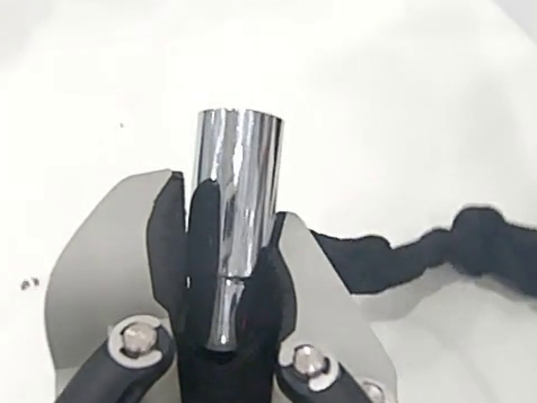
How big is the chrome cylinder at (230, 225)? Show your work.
Real span ≈ 4.9 cm
Endpoints: (220, 349), (240, 111)
Apparent span = √((240 - 220)² + (349 - 111)²) = 239 px
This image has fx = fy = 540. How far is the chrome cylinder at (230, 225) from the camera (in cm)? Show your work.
Depth = focal length · real span / apparent span = 540 · 4.9 / 239 = 11.1 cm
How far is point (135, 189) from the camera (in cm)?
11.3
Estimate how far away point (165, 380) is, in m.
0.085
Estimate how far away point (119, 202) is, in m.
0.110
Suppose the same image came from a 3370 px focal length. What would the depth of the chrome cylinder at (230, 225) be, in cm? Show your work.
Depth = focal length · real span / apparent span = 3370 · 4.9 / 239 = 69.1 cm
